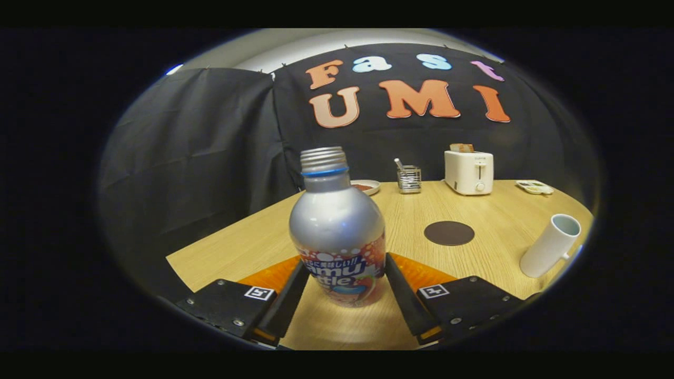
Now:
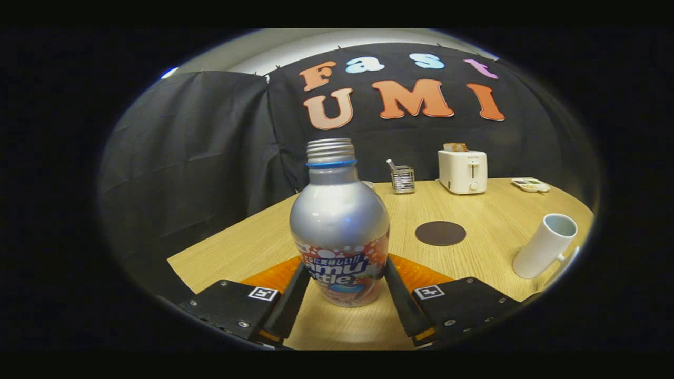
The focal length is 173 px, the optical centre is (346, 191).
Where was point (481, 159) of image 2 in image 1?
[487, 160]
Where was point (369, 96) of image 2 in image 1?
[376, 95]
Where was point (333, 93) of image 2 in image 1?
[339, 92]
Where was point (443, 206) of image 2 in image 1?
[450, 206]
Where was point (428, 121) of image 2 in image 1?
[434, 122]
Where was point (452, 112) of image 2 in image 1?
[458, 113]
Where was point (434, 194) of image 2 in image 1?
[440, 194]
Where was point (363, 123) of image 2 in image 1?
[369, 122]
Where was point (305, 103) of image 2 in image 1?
[311, 101]
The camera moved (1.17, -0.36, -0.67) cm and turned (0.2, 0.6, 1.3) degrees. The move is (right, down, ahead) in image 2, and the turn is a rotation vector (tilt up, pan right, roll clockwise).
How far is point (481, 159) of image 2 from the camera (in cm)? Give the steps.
In image 1: (487, 160)
Lens distortion: too large to triangulate
Depth by eye ≈ 33.6 cm
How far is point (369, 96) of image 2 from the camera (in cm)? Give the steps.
In image 1: (376, 95)
Lens distortion: too large to triangulate
Depth by eye ≈ 66.4 cm
